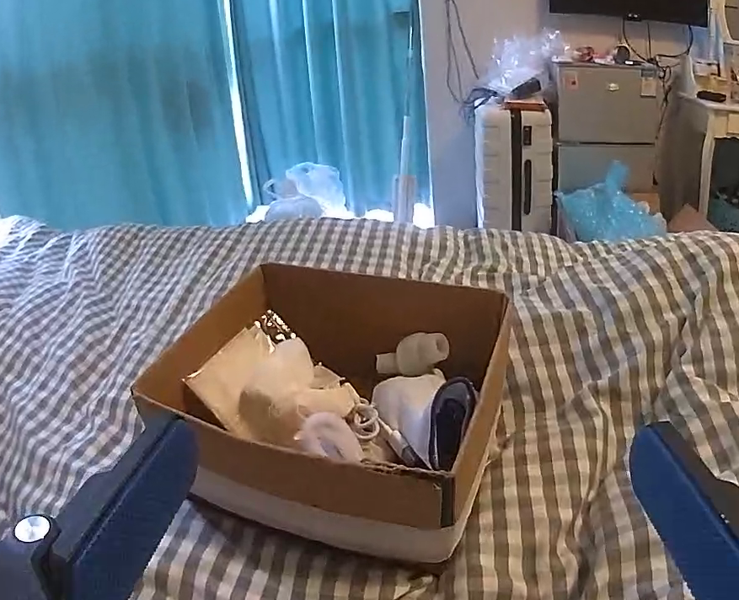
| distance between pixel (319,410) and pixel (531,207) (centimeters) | 171.2 |
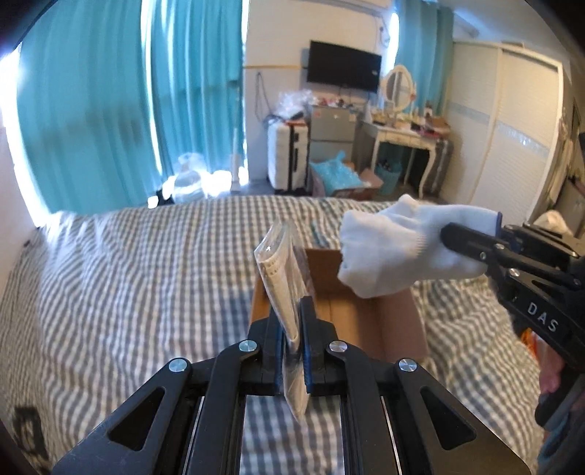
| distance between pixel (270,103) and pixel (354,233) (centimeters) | 205.0 |
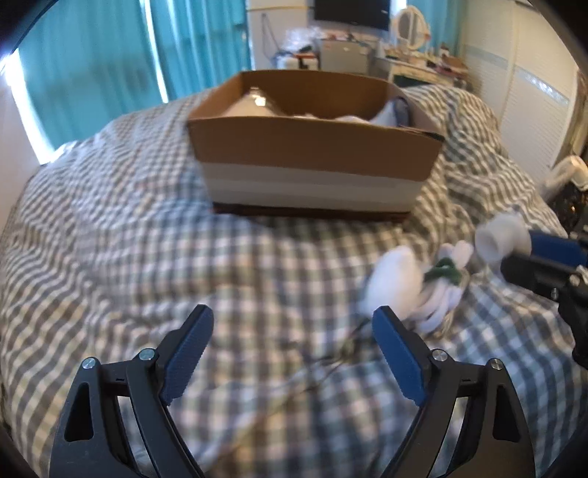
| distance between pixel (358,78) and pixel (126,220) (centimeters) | 35.1 |
